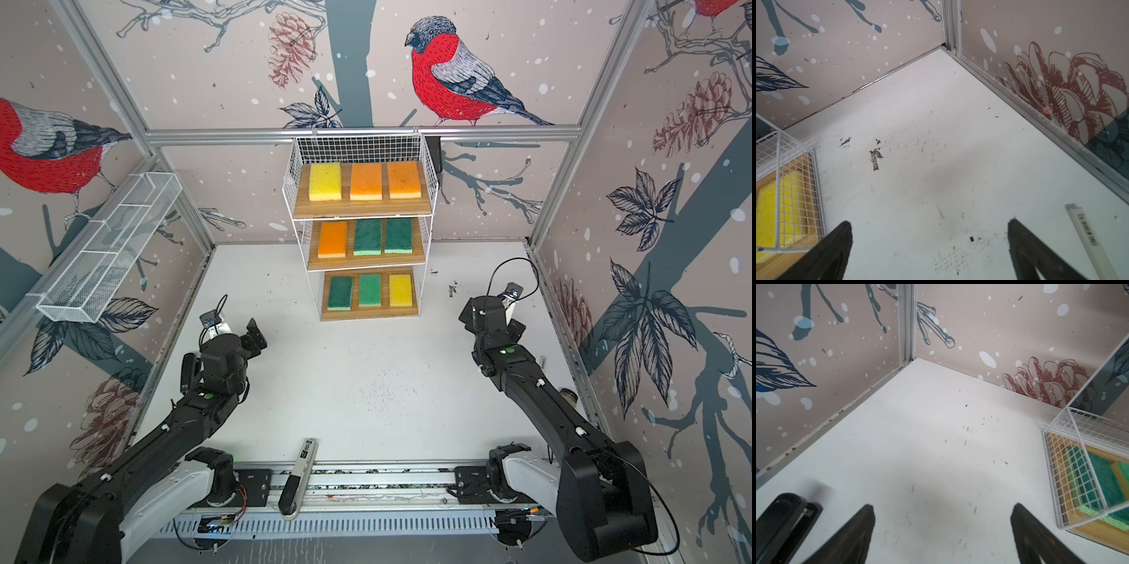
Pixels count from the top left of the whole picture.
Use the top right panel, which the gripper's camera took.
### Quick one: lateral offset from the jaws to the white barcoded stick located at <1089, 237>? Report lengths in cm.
Right: 19.7 centimetres

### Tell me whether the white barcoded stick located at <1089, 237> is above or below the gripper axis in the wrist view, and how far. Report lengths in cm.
Down: 10.1 centimetres

